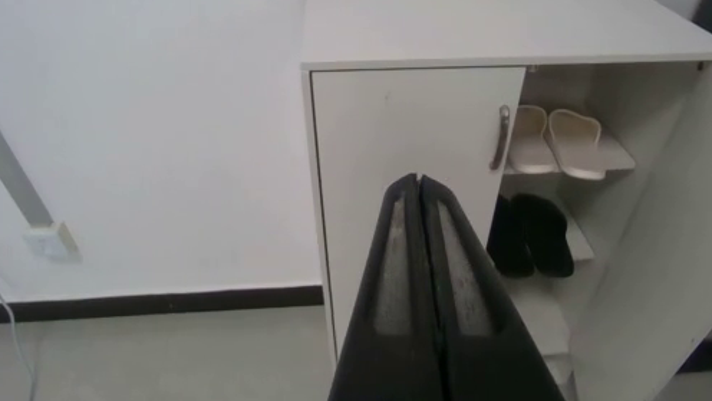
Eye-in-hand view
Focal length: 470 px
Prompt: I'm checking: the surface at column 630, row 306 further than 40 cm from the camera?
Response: Yes.

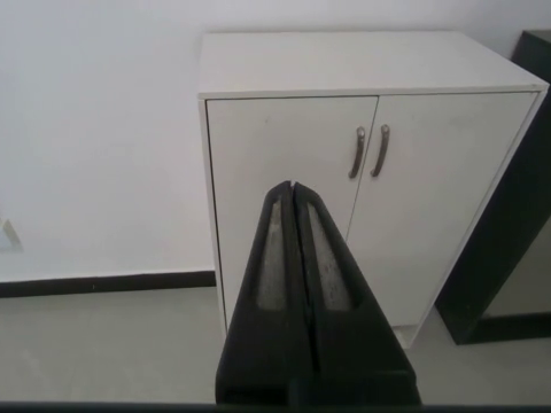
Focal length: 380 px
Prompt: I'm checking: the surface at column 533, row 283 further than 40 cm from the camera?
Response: Yes.

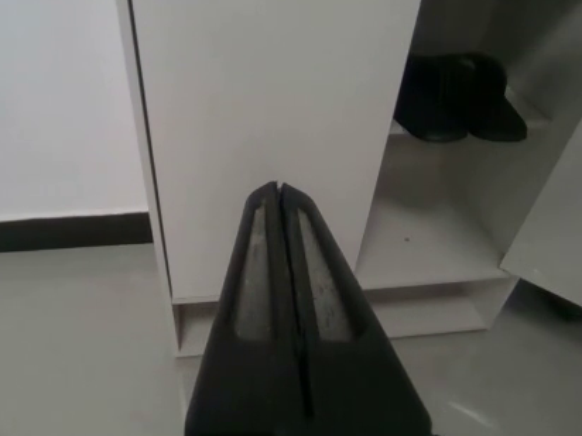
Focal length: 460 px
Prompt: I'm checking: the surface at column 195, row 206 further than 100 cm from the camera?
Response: No.

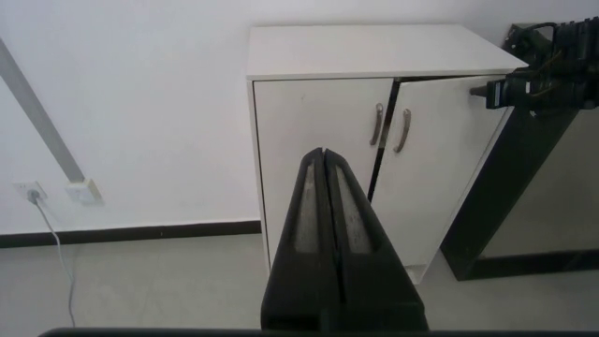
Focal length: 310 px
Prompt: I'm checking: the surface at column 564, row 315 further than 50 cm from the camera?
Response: Yes.

